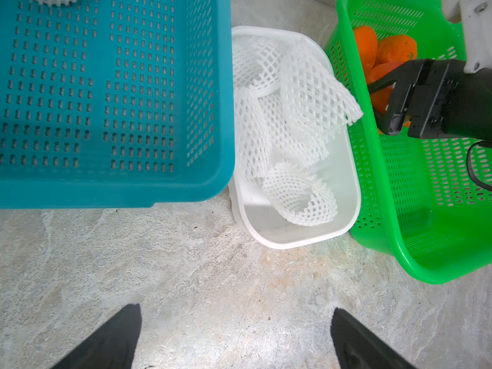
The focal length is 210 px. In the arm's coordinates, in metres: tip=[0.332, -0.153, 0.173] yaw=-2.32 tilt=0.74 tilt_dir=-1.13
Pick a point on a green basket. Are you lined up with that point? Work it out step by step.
Green basket: pixel (449, 227)
Spot straight below the gripper: (195, 267)
Gap right in the image ≈ 0.420 m
Gap up in the image ≈ 0.049 m
Image right, in the arm's axes = (cos(yaw), sin(yaw)) = (cos(-2.32), sin(-2.32)) = (-0.681, -0.732)
Image up, in the arm's axes = (-sin(yaw), cos(yaw)) = (0.732, -0.681)
Move = gap right × image right + gap up × image up = 0.420 × (-0.681, -0.732) + 0.049 × (0.732, -0.681) = (-0.250, -0.341) m
Goal = tip + move = (0.332, -0.153) + (-0.250, -0.341) = (0.082, -0.494) m
Length of the move = √((-0.250)² + (-0.341)²) = 0.423 m
Lined up (within 0.02 m)? 0.423 ≥ 0.02, so no
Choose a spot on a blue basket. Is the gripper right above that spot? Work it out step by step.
Blue basket: pixel (92, 100)
Spot straight below the gripper: (195, 267)
Gap right in the image ≈ -0.124 m
Gap up in the image ≈ 0.176 m
Image right, in the arm's axes = (cos(yaw), sin(yaw)) = (cos(-2.32), sin(-2.32)) = (-0.681, -0.732)
Image up, in the arm's axes = (-sin(yaw), cos(yaw)) = (0.732, -0.681)
Move = gap right × image right + gap up × image up = -0.124 × (-0.681, -0.732) + 0.176 × (0.732, -0.681) = (0.213, -0.029) m
Goal = tip + move = (0.332, -0.153) + (0.213, -0.029) = (0.545, -0.182) m
Length of the move = √(0.213² + (-0.029)²) = 0.215 m
Lined up (within 0.02 m)? 0.215 ≥ 0.02, so no
